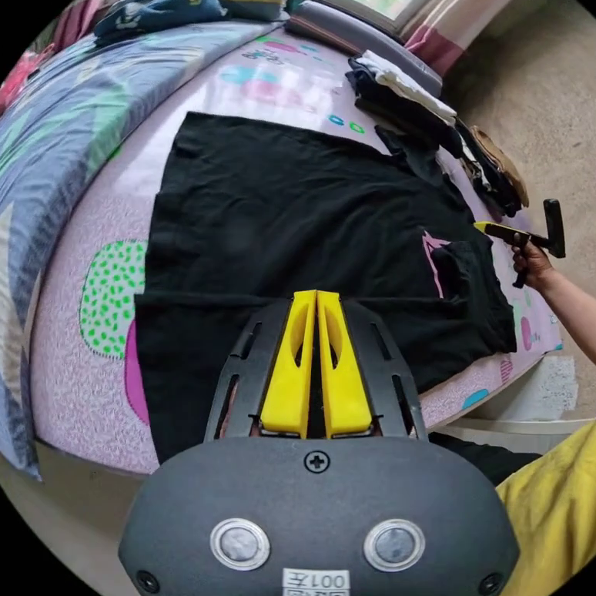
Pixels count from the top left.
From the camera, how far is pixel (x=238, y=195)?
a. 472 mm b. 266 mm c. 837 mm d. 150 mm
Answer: b
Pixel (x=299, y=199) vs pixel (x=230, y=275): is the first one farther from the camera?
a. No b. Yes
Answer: b
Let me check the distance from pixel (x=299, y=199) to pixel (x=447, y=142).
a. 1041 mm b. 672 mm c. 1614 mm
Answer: b
